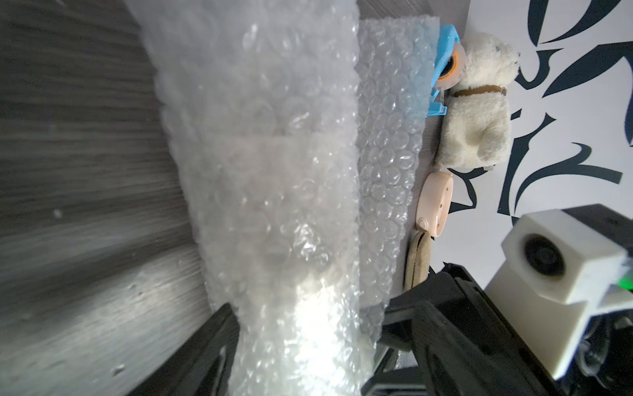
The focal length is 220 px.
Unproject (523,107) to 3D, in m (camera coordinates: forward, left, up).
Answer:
(0.480, -0.444, 0.174)

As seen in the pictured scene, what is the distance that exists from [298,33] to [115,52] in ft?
0.21

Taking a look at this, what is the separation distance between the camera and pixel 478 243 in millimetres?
565

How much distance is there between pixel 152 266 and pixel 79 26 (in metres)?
0.09

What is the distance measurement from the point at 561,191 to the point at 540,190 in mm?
33

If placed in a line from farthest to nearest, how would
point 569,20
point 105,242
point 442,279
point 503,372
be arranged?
point 569,20
point 442,279
point 105,242
point 503,372

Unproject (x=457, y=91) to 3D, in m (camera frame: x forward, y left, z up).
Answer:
(0.409, -0.256, 0.176)

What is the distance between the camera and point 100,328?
0.09 m

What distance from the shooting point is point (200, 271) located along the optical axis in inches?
4.62

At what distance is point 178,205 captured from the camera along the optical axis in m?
0.10

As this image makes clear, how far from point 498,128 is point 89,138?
508 mm

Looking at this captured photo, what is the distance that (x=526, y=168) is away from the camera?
1.606 ft

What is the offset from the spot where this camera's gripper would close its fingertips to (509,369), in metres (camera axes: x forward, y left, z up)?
(0.014, -0.094, -0.031)

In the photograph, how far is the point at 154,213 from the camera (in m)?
0.10

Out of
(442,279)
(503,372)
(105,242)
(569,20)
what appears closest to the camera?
(503,372)

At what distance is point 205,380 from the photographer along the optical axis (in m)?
0.07

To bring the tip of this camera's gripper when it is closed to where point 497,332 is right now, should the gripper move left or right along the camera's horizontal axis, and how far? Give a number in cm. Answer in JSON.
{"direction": "right", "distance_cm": 9.9}

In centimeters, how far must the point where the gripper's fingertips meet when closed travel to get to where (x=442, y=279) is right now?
9.7

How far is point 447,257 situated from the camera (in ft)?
2.02

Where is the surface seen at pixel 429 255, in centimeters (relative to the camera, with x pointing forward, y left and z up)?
(43.8, -21.7, -11.5)

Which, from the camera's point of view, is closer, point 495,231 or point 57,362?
point 57,362

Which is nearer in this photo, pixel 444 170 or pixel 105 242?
pixel 105 242

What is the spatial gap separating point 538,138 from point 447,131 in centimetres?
22.8

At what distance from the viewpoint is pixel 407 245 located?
17.17 inches

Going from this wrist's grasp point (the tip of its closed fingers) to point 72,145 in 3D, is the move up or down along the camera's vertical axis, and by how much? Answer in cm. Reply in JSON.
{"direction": "up", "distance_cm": 6.5}

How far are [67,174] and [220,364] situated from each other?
80mm

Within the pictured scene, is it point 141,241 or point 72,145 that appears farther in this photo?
point 141,241
